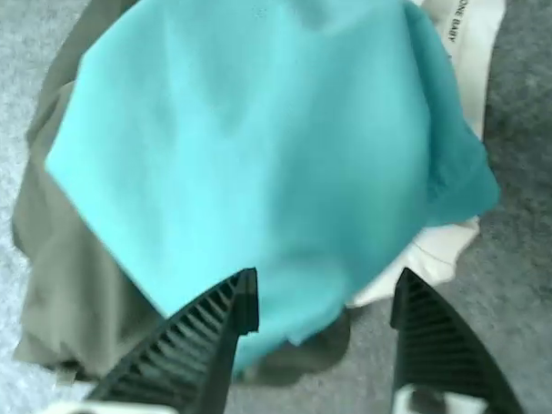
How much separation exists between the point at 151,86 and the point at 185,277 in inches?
2.81

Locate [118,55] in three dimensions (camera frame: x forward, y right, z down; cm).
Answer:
(15.3, -5.8, -5.6)

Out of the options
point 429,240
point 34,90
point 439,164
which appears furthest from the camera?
point 34,90

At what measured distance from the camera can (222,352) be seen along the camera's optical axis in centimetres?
9.9

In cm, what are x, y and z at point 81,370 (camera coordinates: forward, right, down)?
(27.2, -12.8, 10.8)

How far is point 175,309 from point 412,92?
0.118 meters

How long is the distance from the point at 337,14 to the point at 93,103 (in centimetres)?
9.7

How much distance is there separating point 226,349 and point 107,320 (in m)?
0.107

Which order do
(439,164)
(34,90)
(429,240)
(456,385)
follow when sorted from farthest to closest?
(34,90) → (429,240) → (439,164) → (456,385)

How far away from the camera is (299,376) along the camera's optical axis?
0.661 feet

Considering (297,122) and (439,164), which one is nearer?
(297,122)

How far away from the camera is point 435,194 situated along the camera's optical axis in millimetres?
175

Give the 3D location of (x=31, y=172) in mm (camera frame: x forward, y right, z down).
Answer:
(258, -152, -21)

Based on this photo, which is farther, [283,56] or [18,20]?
[18,20]

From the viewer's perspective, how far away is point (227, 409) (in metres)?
0.256

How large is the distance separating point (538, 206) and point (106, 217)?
19.9 centimetres

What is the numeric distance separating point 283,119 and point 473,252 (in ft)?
0.429

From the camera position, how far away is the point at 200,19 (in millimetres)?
156

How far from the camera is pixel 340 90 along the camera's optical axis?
0.475 ft

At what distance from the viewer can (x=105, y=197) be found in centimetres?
15.8

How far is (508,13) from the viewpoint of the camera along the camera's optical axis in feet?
0.690

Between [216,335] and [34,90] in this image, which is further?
[34,90]

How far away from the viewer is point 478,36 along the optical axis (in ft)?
0.692
